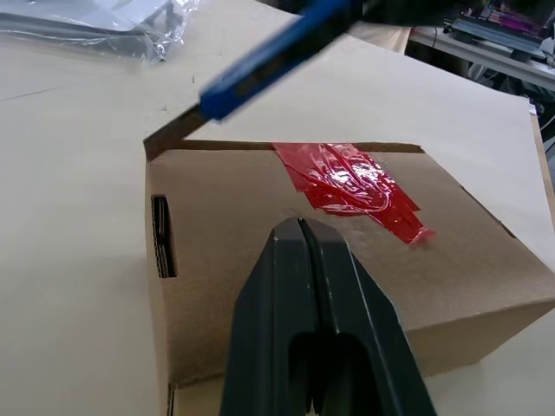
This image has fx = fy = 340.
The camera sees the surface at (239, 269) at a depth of 9.6 cm.
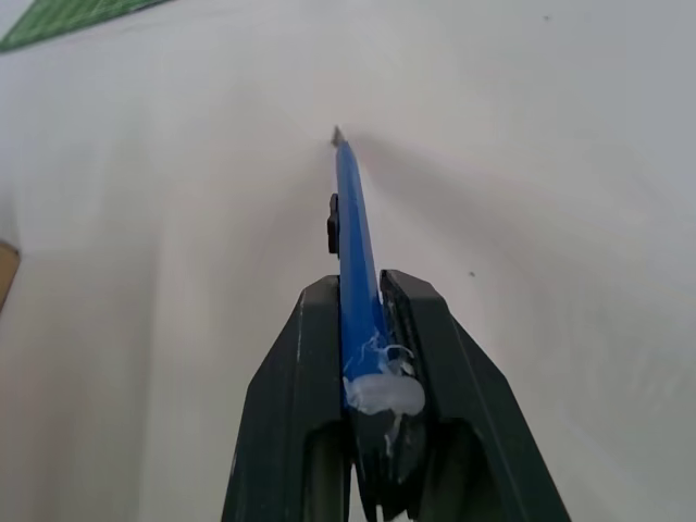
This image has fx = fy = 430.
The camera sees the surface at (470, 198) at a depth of 14.8 cm.
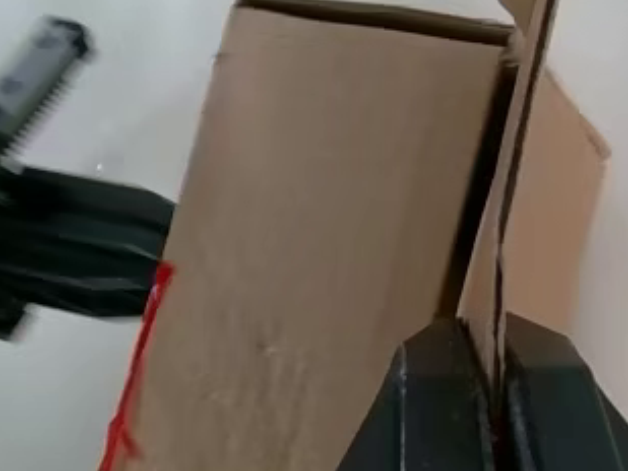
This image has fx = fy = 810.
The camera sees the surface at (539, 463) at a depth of 6.2 cm.
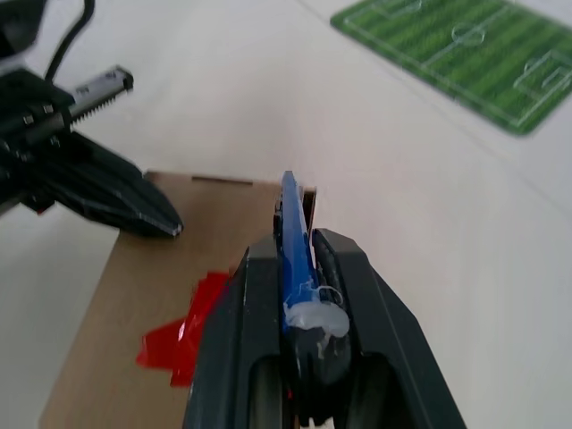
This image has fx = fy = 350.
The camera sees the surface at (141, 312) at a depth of 15.0 cm.
